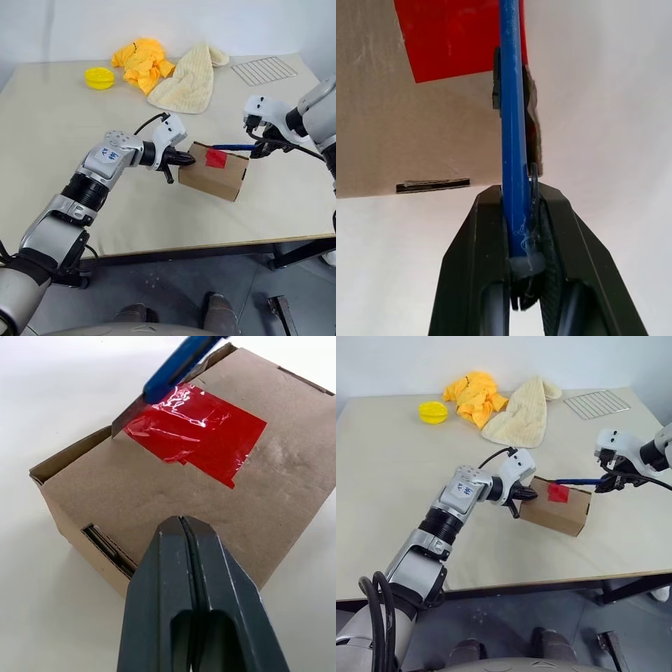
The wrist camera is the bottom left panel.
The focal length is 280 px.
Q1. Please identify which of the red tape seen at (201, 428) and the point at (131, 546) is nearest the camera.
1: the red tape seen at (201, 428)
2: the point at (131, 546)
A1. 2

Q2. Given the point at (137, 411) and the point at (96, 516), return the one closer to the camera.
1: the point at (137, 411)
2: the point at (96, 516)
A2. 2

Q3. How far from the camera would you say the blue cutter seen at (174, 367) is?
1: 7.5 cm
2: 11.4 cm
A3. 2

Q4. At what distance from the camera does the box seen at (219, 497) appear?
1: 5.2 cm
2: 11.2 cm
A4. 2

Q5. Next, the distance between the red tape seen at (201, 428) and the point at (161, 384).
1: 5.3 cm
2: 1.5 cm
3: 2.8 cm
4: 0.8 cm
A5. 3

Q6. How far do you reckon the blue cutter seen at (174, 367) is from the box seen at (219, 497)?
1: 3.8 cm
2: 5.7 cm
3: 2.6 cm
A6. 2

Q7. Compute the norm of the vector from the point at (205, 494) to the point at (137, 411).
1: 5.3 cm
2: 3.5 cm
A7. 1

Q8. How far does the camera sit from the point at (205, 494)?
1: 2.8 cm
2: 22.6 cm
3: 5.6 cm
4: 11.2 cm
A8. 4

